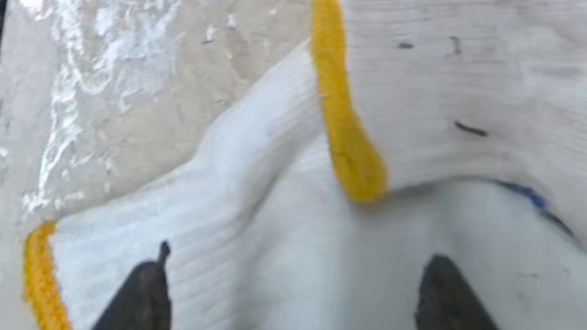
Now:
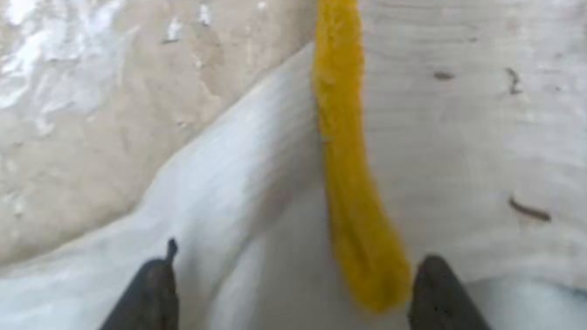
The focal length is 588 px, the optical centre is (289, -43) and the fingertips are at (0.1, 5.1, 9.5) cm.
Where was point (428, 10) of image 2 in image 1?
[391, 0]
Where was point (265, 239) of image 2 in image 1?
[287, 171]
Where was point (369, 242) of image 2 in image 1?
[357, 161]
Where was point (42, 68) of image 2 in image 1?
[120, 65]
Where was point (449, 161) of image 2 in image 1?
[412, 101]
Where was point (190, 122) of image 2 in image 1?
[226, 99]
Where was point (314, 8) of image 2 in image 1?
[309, 8]
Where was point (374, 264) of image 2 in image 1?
[360, 168]
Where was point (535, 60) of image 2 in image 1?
[474, 31]
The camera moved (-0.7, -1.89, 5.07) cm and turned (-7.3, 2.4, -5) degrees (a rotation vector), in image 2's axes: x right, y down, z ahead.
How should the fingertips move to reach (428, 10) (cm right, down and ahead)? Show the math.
In image 1: (391, 0)
Lens distortion: small
Without the rotation = (391, 0) rotated by (7.3, -2.4, 5) degrees = (365, -67)
Disparity in y = -67 − 10 = -77 px
Pixels from centre = -67 − (-43) = -24 px
Depth = (focal length × move down − pixels from centre × move ahead) / disparity = (588 × (-1.89) − (-24) × 5.07) / (-77) = (-1111.32 − (-121.68)) / (-77) = -989.64 / (-77) = 12.9 cm
Right of the camera = (x − centre x) × depth / focal length = (428 − 289) × 12.9 / 588 = 3.0 cm
Down from the camera = (y − centre y) × depth / focal length = (10 − (-43)) × 12.9 / 588 = 1.2 cm
Offset = (right, down, depth) − fingertips = (3.0, 1.2, 12.9) − (0.1, 5.1, 9.5) = (2.9, -3.9, 3.4) cm
Between the fingers? no
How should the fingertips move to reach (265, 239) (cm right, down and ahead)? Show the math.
In image 1: (287, 171)
Lens distortion: small
Without the rotation = (287, 171) rotated by (7.3, -2.4, 5) degrees = (248, 88)
Disparity in y = 88 − 239 = -151 px
Pixels from centre = 88 − (-43) = 131 px
Depth = (focal length × move down − pixels from centre × move ahead) / disparity = (588 × (-1.89) − 131 × 5.07) / (-151) = (-1111.32 − 664.17) / (-151) = -1775.49 / (-151) = 11.8 cm
Right of the camera ≈ -0.5 cm
Down from the camera ≈ 5.2 cm
Offset = (right, down, depth) − fingertips = (-0.5, 5.2, 11.8) − (0.1, 5.1, 9.5) = (-0.6, 0.1, 2.3) cm
Between the fingers? no
